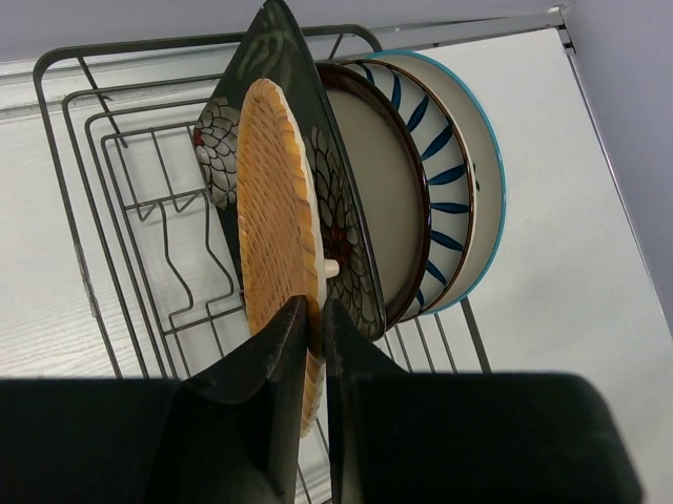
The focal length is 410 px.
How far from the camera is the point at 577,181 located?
0.555 meters

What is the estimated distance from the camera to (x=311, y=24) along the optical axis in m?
0.432

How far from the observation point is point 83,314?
33.5 cm

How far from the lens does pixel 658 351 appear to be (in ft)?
1.867

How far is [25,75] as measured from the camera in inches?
13.40

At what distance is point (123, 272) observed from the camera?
0.348 meters

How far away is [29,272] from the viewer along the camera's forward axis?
1.070ft

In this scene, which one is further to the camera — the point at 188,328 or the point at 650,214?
the point at 650,214

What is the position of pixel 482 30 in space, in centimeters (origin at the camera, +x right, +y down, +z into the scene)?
(19.9, -30.2, 54.0)

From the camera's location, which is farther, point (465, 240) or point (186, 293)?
point (186, 293)

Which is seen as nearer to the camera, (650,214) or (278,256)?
(278,256)

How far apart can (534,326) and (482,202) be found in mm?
312

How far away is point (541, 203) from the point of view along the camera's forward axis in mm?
526

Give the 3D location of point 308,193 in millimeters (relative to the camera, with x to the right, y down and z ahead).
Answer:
(-8, -22, 141)

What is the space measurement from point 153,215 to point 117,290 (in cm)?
7.1

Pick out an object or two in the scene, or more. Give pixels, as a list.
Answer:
- dark square plate (342, 200)
- orange ribbed round plate (276, 210)

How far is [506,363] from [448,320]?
3.69 inches

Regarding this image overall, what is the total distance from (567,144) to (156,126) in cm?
51.8
